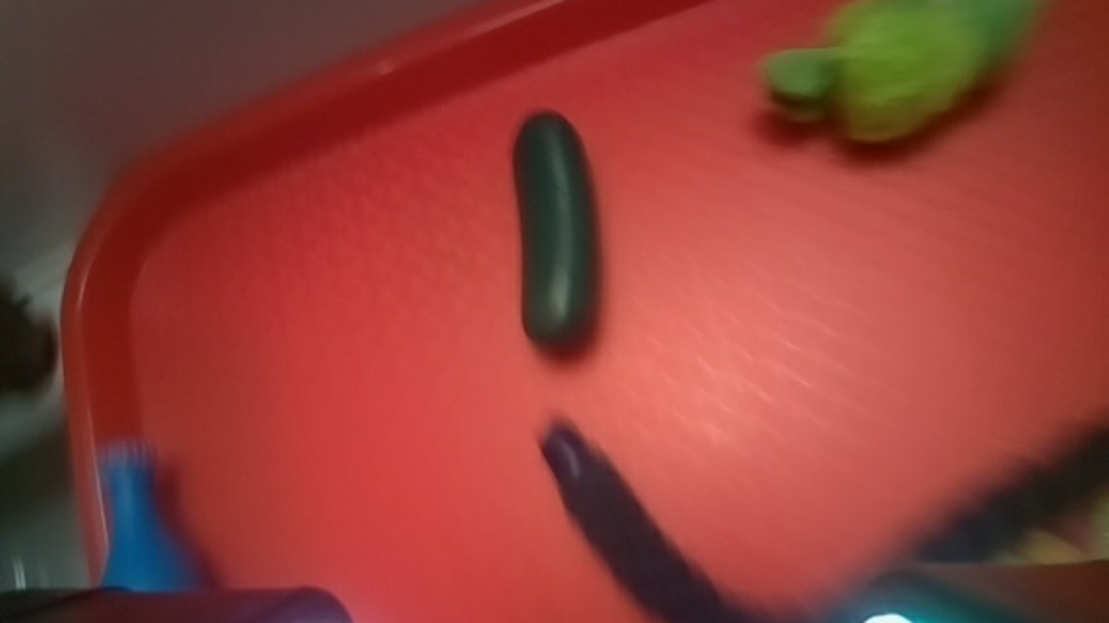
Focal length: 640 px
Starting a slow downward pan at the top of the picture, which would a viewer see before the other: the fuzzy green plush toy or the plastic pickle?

the fuzzy green plush toy

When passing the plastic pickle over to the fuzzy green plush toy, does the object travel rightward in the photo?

yes

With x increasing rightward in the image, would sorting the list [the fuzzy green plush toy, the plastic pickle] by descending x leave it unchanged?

yes

